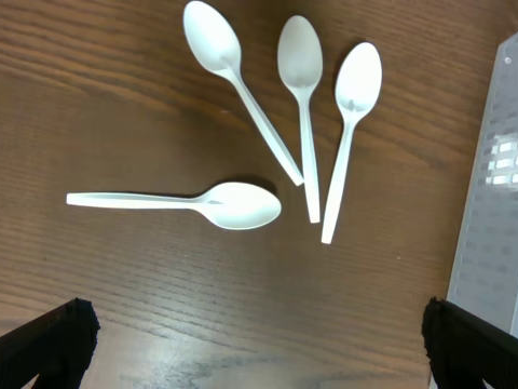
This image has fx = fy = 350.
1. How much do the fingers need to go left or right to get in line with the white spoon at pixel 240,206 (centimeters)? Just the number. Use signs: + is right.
-1.3
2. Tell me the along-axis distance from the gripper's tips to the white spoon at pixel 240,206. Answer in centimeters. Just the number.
17.8
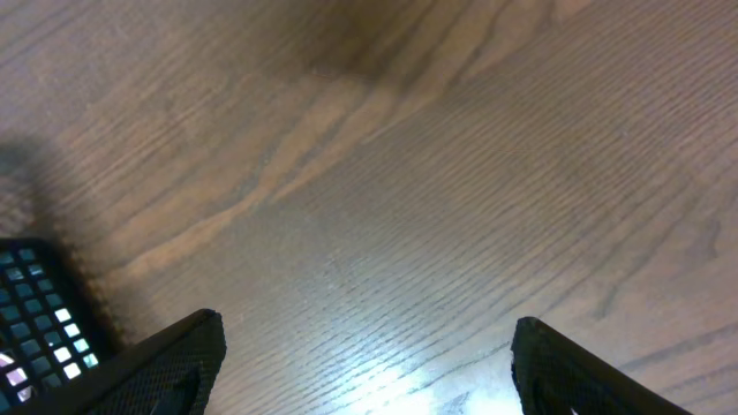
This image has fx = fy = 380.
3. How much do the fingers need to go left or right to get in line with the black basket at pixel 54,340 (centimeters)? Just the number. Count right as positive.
-20.2
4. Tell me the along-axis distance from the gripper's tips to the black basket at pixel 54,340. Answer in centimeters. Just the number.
10.9
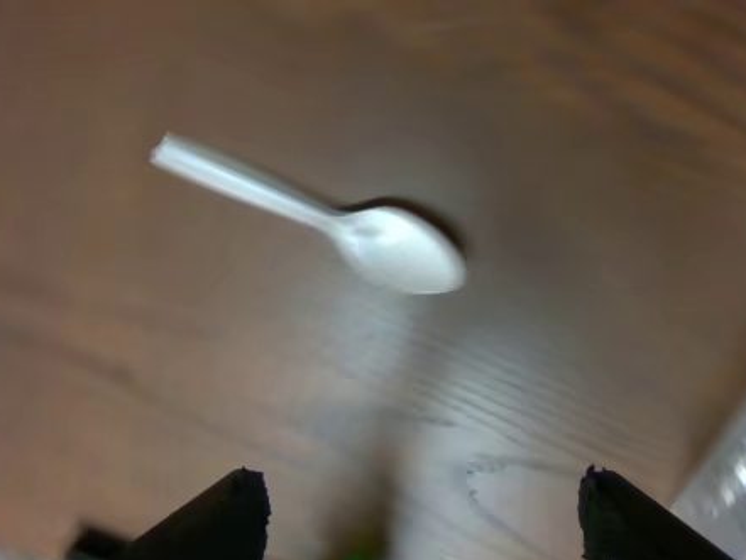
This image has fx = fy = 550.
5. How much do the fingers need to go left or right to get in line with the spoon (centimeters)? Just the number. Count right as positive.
-1.0
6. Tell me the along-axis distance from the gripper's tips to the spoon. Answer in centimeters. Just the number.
18.9
